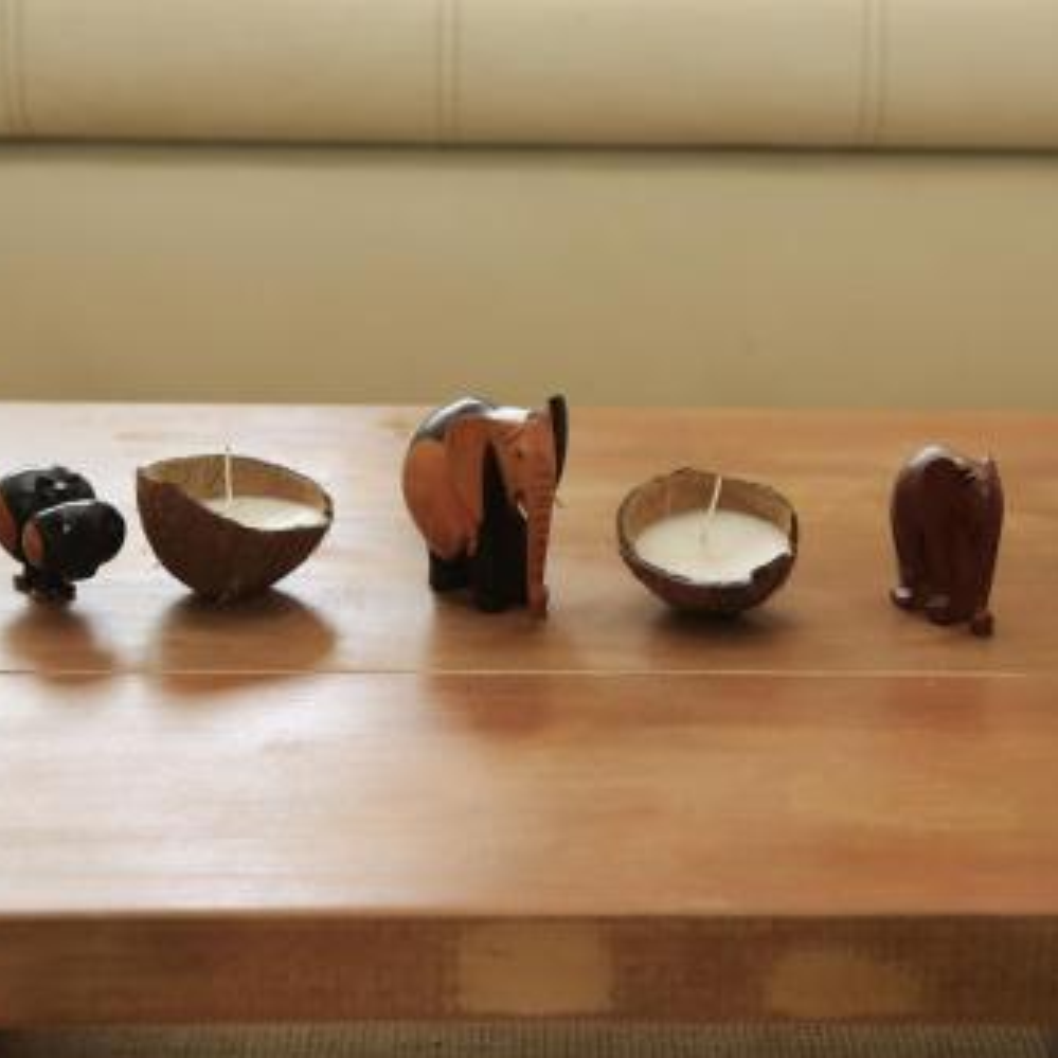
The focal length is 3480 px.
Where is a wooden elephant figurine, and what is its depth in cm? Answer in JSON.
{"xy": [487, 497], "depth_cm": 154.0}
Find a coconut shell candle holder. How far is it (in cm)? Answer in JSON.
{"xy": [230, 522], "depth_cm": 151.6}
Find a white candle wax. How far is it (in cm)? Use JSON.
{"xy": [713, 544], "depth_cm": 157.3}
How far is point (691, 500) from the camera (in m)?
1.60
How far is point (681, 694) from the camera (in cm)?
145.0
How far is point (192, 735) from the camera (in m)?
1.40
